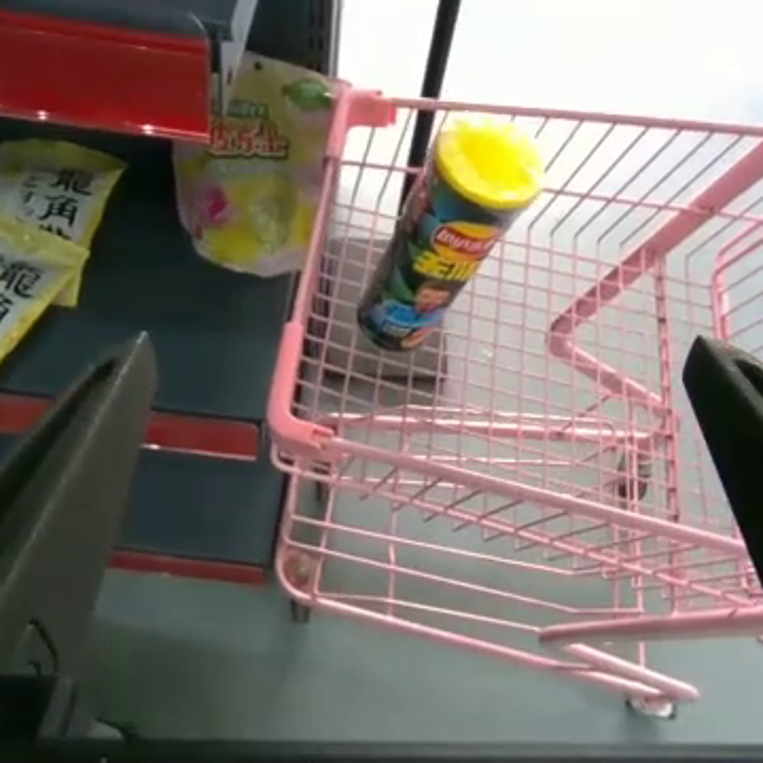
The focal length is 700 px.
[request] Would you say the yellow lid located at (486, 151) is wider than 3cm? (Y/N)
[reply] Y
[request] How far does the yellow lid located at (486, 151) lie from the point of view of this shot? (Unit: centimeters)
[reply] approximately 41.6cm
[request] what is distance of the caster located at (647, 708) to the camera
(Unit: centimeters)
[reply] approximately 102.2cm
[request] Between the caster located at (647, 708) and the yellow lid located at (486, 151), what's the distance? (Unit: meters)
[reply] approximately 0.928m
